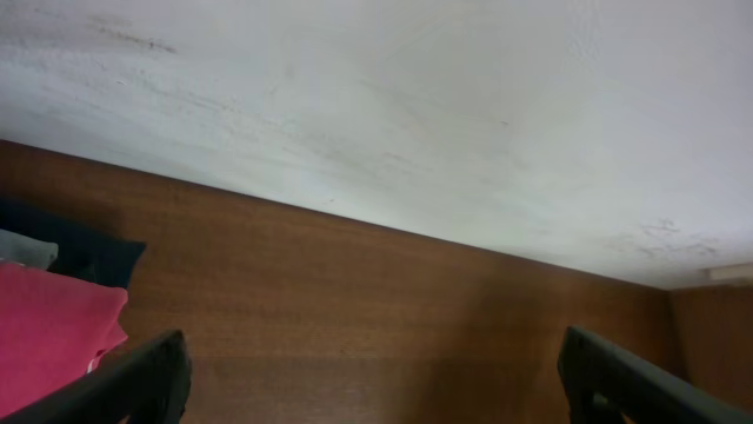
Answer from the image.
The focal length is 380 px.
Operator: For the next grasp on the red fabric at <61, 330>, shift left or shift right?
Robot: left
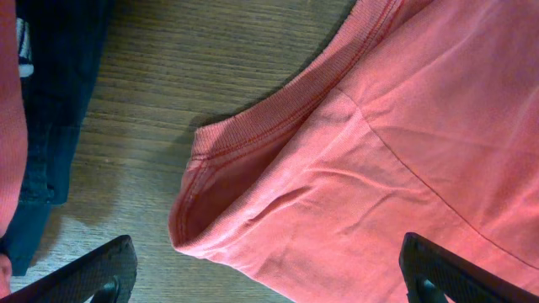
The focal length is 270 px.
Operator: For the next grasp on the T-shirt at <386, 151>, shift left or shift right?
Robot: right
